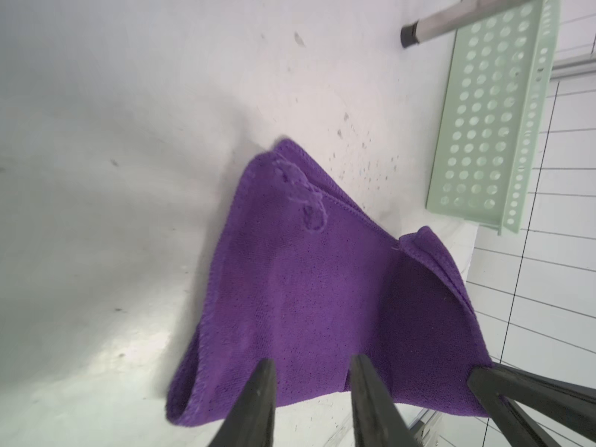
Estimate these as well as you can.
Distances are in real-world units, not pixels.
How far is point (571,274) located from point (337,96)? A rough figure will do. ~647mm
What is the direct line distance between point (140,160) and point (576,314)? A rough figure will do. ~754mm
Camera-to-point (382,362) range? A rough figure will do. ~225mm
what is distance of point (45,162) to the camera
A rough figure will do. ~79mm
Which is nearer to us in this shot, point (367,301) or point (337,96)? point (337,96)
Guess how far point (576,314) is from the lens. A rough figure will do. ~488mm
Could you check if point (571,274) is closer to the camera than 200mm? no
